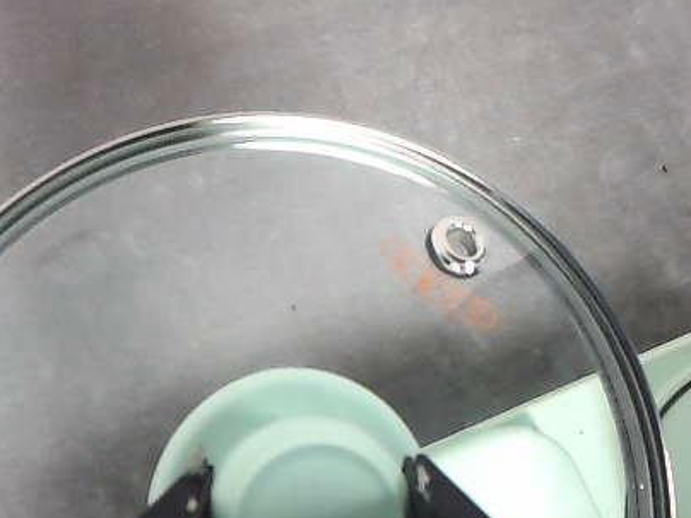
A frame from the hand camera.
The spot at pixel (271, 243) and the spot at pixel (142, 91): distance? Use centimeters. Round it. 10 centimeters
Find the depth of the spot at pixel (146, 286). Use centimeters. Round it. 38 centimeters
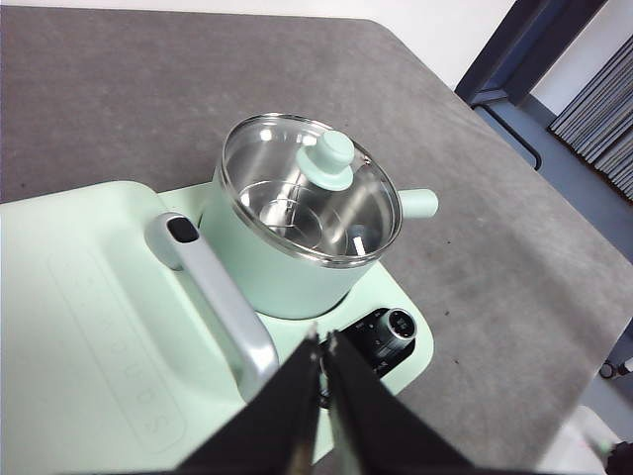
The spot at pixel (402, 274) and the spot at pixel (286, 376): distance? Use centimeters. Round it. 47 centimeters
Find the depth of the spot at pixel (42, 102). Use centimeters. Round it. 49 centimeters
